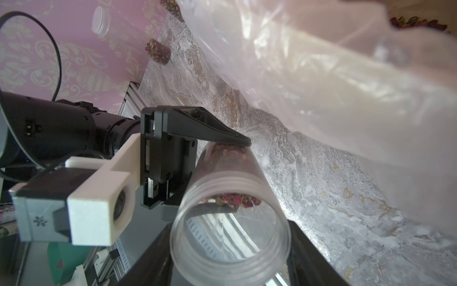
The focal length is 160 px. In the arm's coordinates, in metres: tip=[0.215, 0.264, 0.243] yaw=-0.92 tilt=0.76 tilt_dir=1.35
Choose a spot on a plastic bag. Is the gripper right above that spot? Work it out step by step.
Plastic bag: pixel (356, 81)
Going straight down, the gripper lands at: (295, 181)
Error right in the picture ≈ 0.059 m
Error up in the picture ≈ 0.061 m
Picture right, in the arm's axes = (cos(yaw), sin(yaw)) = (cos(-0.92), sin(-0.92)) = (0.606, -0.796)
Picture up, in the arm's axes = (-sin(yaw), cos(yaw)) = (0.796, 0.606)
Move = error right × picture right + error up × picture up = 0.059 × (0.606, -0.796) + 0.061 × (0.796, 0.606) = (0.084, -0.010) m
New position = tip + move = (0.215, 0.264) + (0.084, -0.010) = (0.299, 0.254) m
Length of the move = √(0.084² + (-0.010)²) = 0.085 m
Lined up (within 0.02 m)? 0.085 ≥ 0.02, so no
